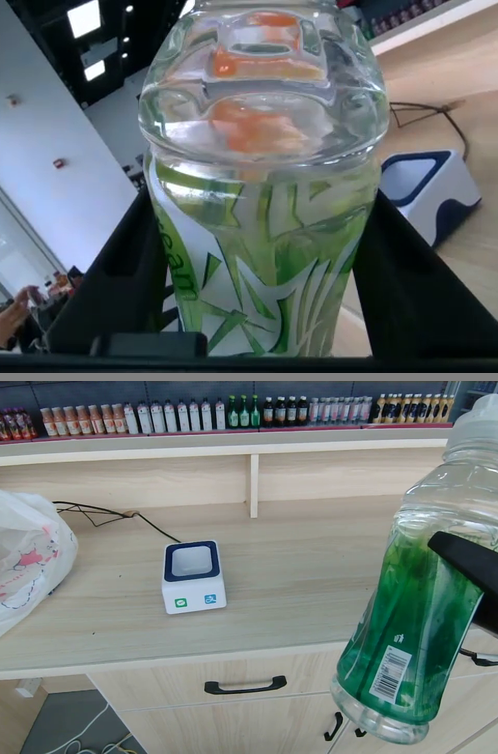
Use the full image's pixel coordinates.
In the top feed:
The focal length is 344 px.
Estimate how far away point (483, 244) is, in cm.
31.5
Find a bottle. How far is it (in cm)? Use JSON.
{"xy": [264, 207], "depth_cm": 7.8}
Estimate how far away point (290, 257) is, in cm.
8.4
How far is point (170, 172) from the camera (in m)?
0.08
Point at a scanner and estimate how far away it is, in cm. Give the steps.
Position in the image: (431, 182)
Endpoints: (403, 153), (464, 220)
Size in pixels = √((464 - 403)² + (220 - 153)²) = 91 px
Real size ≈ 9.8 cm
Depth = focal length × real size / size in pixels = 344 × 9.8 / 91 = 37.0 cm
